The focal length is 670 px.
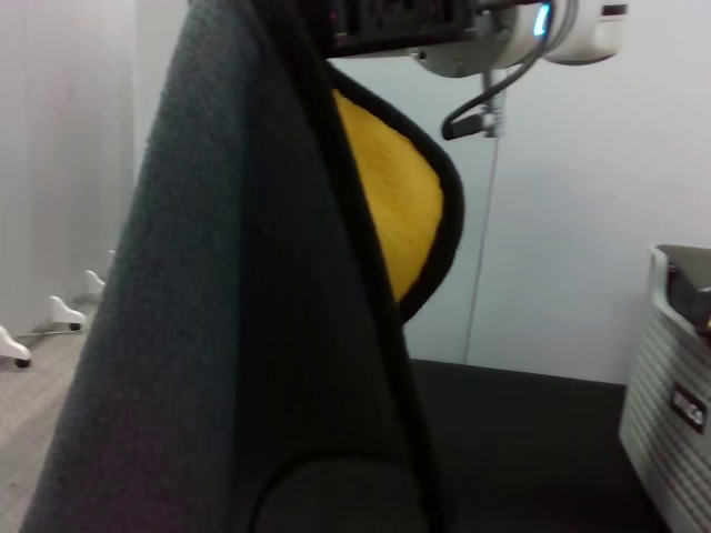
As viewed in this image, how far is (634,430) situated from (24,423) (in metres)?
1.709

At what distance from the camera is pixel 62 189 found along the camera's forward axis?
2.513m

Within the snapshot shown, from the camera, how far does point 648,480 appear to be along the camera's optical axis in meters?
0.549

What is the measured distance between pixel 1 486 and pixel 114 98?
172.1 cm

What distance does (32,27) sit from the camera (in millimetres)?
2215

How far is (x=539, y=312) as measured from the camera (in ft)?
2.527

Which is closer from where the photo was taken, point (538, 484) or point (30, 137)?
point (538, 484)

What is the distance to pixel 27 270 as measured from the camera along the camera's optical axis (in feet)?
7.715

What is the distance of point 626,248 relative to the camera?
74.7 cm

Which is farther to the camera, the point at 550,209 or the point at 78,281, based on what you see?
the point at 78,281

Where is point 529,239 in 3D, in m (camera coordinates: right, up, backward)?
(0.185, 0.032, -0.751)

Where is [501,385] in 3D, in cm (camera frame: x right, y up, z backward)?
(15.3, -13.0, -74.4)

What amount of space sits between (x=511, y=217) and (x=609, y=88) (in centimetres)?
16.5

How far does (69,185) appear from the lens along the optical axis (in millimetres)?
2551

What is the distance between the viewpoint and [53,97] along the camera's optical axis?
7.842 feet

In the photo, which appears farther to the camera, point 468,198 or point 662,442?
point 468,198

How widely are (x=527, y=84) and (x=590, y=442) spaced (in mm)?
368

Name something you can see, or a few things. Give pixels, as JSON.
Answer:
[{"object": "towel", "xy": [234, 312]}]
